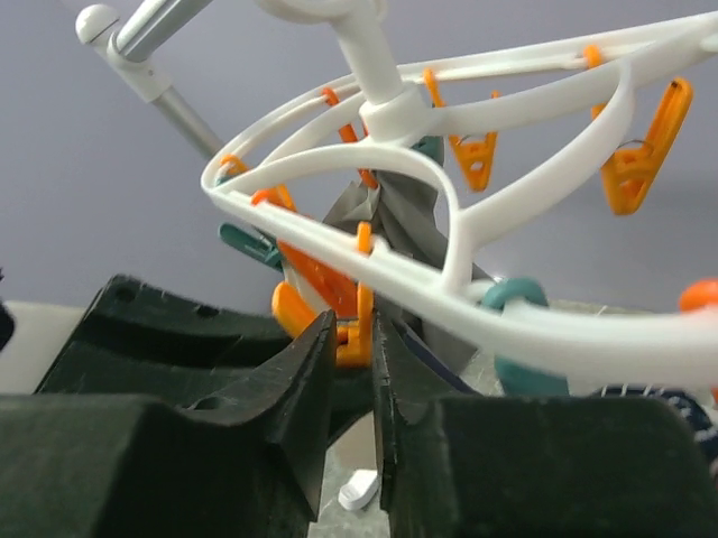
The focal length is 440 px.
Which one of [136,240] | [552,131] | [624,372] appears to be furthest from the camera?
[136,240]

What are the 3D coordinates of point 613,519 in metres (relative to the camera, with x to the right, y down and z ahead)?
(0.016, 0.017, 0.029)

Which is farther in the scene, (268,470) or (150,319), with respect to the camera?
(150,319)

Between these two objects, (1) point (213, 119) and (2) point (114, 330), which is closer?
(2) point (114, 330)

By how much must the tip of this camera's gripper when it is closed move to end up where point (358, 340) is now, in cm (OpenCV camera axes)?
(0.2, 0.8, 0.7)

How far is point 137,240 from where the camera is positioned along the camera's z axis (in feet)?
2.55

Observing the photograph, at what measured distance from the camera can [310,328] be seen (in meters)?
0.13

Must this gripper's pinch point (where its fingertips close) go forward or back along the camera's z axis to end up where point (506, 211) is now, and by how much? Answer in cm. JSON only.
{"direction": "back", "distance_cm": 3.9}

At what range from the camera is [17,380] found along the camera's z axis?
0.16 metres

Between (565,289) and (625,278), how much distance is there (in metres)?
0.08

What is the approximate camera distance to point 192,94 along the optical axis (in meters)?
0.71

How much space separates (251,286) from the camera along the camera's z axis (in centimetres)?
93.9

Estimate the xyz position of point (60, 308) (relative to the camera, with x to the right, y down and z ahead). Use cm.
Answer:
(-12.2, 1.7, 17.2)

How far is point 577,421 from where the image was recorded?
0.03m

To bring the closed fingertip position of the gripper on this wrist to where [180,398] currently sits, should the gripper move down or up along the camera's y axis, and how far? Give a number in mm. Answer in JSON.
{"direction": "down", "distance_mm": 28}

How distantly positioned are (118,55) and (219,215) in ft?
2.03

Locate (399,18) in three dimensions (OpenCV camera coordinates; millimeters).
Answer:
(31, -242, 425)

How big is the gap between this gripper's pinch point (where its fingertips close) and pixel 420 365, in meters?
0.06

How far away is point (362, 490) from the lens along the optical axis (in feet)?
1.79

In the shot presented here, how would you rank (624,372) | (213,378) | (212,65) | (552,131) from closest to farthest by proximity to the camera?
(624,372), (213,378), (552,131), (212,65)

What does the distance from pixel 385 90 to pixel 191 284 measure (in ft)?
2.57

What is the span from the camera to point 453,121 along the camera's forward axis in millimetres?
162

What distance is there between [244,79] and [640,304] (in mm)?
597

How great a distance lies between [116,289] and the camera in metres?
0.17

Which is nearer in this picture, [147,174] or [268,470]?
[268,470]

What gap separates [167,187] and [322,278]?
0.75m

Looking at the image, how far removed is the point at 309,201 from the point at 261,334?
0.62 metres
